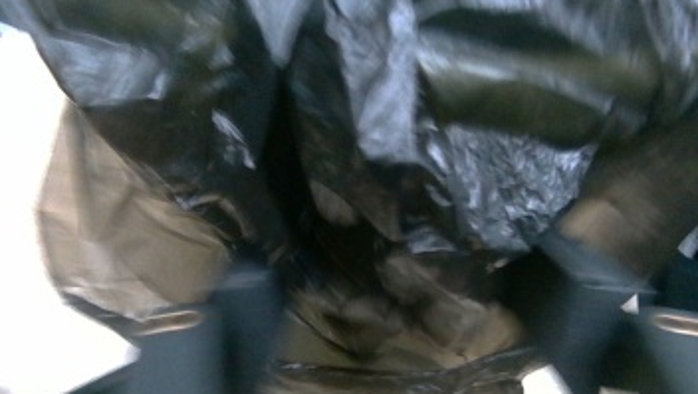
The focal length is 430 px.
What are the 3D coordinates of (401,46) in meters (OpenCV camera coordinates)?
(0.008, -0.022, 0.062)

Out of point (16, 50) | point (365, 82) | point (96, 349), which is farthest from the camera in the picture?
point (16, 50)

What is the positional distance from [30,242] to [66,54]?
0.882ft

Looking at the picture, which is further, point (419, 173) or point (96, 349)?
point (96, 349)

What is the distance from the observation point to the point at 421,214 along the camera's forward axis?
68 millimetres

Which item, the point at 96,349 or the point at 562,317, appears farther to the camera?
the point at 96,349

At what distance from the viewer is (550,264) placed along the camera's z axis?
0.231 feet

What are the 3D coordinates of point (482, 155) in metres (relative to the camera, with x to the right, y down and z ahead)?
(0.021, -0.006, 0.066)

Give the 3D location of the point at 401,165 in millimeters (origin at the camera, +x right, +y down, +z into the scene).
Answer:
(8, -5, 63)

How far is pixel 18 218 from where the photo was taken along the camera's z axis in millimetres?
289

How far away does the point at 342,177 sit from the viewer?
0.223 ft

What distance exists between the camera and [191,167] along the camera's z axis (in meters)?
0.070

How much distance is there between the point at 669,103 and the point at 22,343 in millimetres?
295

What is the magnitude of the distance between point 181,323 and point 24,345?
0.235 meters

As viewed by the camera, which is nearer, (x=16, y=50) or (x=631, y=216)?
(x=631, y=216)

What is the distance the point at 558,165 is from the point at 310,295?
0.167 ft

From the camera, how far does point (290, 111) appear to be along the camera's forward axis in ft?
0.218

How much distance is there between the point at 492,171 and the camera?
6.7cm

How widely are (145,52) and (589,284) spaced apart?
0.247 feet

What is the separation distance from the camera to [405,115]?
63 millimetres

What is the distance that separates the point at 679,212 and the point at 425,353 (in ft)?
0.185

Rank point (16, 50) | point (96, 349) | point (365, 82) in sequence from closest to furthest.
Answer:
point (365, 82), point (96, 349), point (16, 50)

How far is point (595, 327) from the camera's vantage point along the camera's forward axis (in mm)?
66
